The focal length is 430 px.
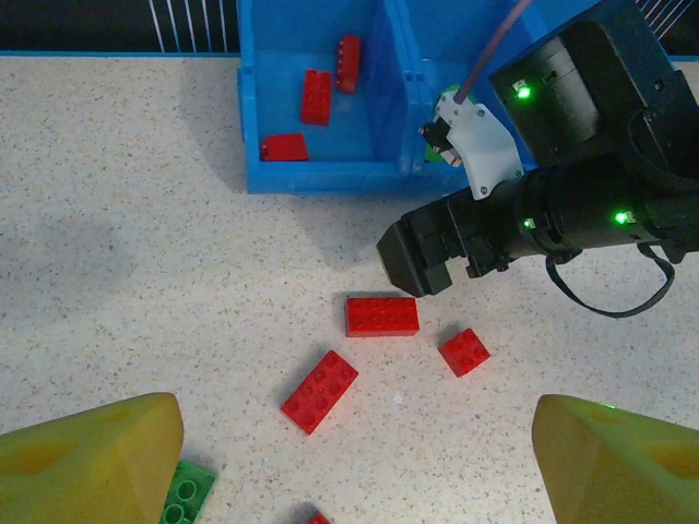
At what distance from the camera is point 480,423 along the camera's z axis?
371 mm

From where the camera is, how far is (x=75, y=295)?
1.185ft

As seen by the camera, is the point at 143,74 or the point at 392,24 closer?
the point at 392,24

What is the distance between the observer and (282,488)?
32.5 centimetres

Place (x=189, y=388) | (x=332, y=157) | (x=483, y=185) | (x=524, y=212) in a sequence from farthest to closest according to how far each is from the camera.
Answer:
(x=332, y=157) → (x=189, y=388) → (x=483, y=185) → (x=524, y=212)

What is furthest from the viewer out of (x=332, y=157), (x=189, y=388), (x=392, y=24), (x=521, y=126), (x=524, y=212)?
(x=332, y=157)

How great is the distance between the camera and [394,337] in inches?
15.44

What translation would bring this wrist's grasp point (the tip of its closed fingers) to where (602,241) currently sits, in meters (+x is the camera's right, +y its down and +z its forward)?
(0.144, -0.046, 0.149)

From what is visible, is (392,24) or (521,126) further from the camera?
(392,24)

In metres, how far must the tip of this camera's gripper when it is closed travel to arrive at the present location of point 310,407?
0.259

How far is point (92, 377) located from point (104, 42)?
15.25 inches

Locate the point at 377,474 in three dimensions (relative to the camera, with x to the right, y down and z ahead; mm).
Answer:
(23, 171, 340)

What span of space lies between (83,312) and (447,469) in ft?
1.090

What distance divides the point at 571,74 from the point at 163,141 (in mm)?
386

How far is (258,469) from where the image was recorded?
0.328 meters

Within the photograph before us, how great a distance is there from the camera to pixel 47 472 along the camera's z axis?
0.061 m

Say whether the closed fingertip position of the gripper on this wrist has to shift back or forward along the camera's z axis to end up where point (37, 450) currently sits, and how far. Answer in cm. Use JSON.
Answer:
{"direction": "back", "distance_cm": 2.3}

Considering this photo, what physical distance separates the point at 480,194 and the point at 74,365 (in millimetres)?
340

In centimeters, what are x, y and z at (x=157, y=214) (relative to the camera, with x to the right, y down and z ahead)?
(-18.4, -4.5, 40.6)

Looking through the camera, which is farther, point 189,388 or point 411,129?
point 411,129

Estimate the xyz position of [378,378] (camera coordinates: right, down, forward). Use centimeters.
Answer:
(2.6, 10.3, 37.4)

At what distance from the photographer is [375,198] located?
45.5 cm

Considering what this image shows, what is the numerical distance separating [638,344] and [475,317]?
17.6 centimetres

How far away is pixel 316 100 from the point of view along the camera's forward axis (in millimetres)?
469

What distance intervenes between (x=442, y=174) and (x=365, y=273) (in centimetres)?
12.1

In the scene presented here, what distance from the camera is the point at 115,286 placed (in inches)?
14.55

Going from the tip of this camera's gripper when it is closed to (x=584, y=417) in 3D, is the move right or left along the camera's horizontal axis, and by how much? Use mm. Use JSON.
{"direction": "right", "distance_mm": 41}
